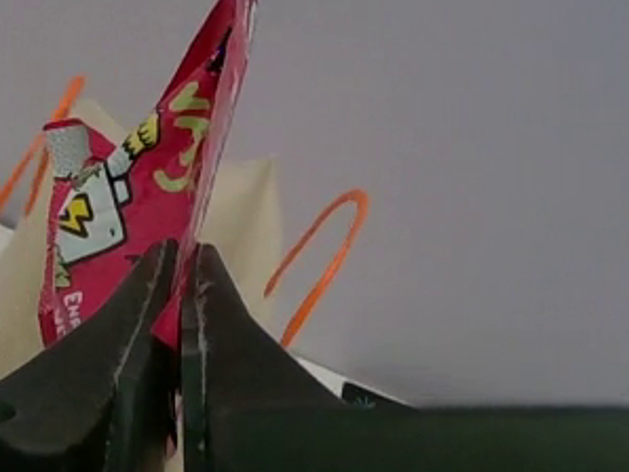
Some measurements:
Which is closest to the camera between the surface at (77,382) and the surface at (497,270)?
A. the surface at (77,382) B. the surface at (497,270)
A

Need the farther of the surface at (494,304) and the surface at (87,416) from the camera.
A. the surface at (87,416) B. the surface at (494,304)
B

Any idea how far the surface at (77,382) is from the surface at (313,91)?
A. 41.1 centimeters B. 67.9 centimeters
A

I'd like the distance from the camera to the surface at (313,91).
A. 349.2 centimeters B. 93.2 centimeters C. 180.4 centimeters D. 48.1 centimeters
D

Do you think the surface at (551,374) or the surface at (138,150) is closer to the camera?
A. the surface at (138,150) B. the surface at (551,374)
A

